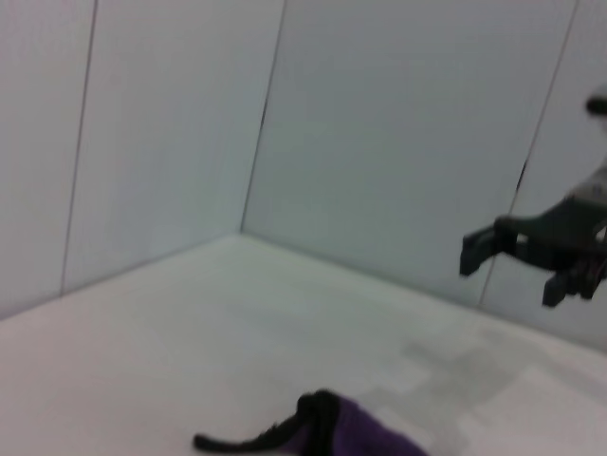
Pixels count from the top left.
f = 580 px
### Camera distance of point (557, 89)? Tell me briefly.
Looking through the camera, point (557, 89) is about 75.6 cm away.

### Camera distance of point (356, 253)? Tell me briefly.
Looking through the camera, point (356, 253) is about 90.5 cm away.

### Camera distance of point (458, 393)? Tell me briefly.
Looking through the camera, point (458, 393) is about 60.1 cm away.

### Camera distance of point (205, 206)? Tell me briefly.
Looking through the camera, point (205, 206) is about 83.3 cm away.

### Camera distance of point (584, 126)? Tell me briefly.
Looking through the camera, point (584, 126) is about 75.6 cm away.

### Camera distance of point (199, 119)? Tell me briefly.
Looking through the camera, point (199, 119) is about 74.3 cm away.

